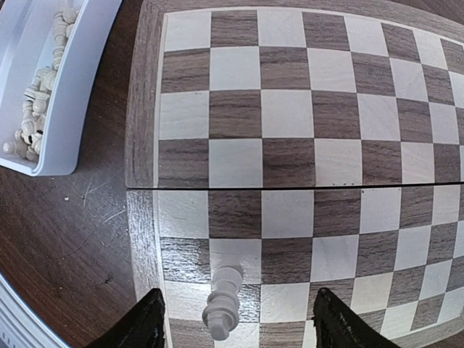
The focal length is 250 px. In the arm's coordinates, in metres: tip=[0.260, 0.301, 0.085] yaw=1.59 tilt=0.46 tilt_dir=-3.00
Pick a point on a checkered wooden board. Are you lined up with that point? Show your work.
Checkered wooden board: at (288, 98)
Where the gripper would land: (244, 267)
Error right in the picture ~ 0.028 m
Error up in the picture ~ 0.099 m
Picture right, in the arm's axes = (cos(yaw), sin(yaw)) = (cos(1.59), sin(1.59)) = (-0.019, 1.000)
Picture up, in the arm's axes = (-sin(yaw), cos(yaw)) = (-1.000, -0.019)
Move = error right * picture right + error up * picture up = 0.028 * (-0.019, 1.000) + 0.099 * (-1.000, -0.019) = (-0.100, 0.026) m
New position = tip + move = (0.260, 0.301) + (-0.100, 0.026) = (0.160, 0.327) m
Length of the move = sqrt((-0.100)**2 + 0.026**2) = 0.103 m
Lined up (within 0.02 m)? 0.103 >= 0.02, so no
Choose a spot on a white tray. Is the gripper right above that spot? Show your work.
White tray: at (77, 63)
Where the gripper would land: (244, 267)
Error right in the picture ~ -0.118 m
Error up in the picture ~ 0.138 m
Picture right, in the arm's axes = (cos(yaw), sin(yaw)) = (cos(1.59), sin(1.59)) = (-0.019, 1.000)
Picture up, in the arm's axes = (-sin(yaw), cos(yaw)) = (-1.000, -0.019)
Move = error right * picture right + error up * picture up = -0.118 * (-0.019, 1.000) + 0.138 * (-1.000, -0.019) = (-0.136, -0.121) m
New position = tip + move = (0.260, 0.301) + (-0.136, -0.121) = (0.124, 0.180) m
Length of the move = sqrt((-0.136)**2 + (-0.121)**2) = 0.182 m
Lined up (within 0.02 m)? 0.182 >= 0.02, so no
